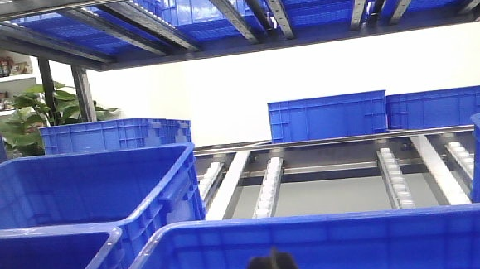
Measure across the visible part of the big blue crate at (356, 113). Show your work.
True size ≈ 42.3 cm
Edge pixels: (270, 124), (384, 111)
Size in pixels = √((384 − 270)² + (124 − 111)²) = 115 px
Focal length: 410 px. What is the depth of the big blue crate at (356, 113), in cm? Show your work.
Depth = focal length × true size / size in pixels = 410 × 42.3 / 115 = 150.8 cm
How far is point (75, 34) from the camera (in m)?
1.780
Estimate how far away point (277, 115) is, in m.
1.544
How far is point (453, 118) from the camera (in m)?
1.828
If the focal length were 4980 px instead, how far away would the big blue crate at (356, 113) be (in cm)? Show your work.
Depth = focal length × true size / size in pixels = 4980 × 42.3 / 115 = 1831.8 cm
